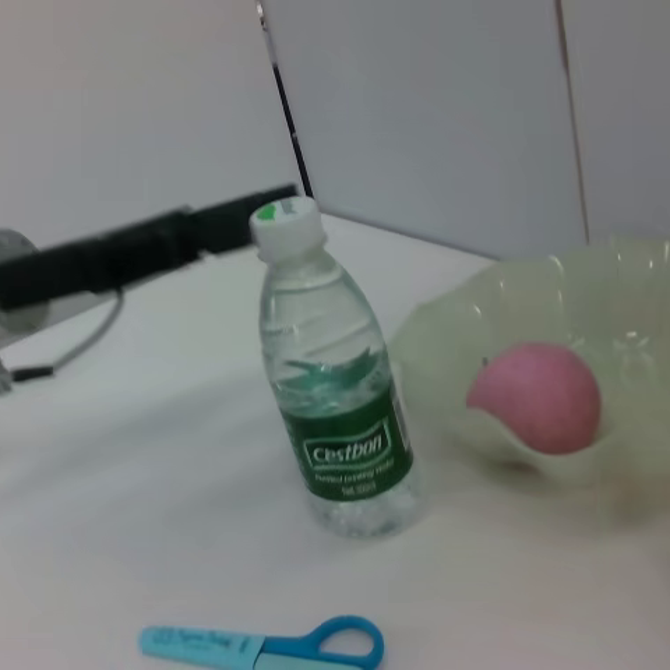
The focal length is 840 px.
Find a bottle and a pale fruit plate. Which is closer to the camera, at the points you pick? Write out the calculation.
Bottle: pixel (325, 362), depth ≈ 39.3 cm
Pale fruit plate: pixel (602, 300), depth ≈ 53.0 cm
Comparison: 39.3 < 53.0
Answer: bottle
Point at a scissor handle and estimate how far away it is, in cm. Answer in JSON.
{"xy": [302, 648], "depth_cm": 37.6}
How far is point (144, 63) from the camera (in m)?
0.824
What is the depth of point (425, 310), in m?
0.523
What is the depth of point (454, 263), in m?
0.716
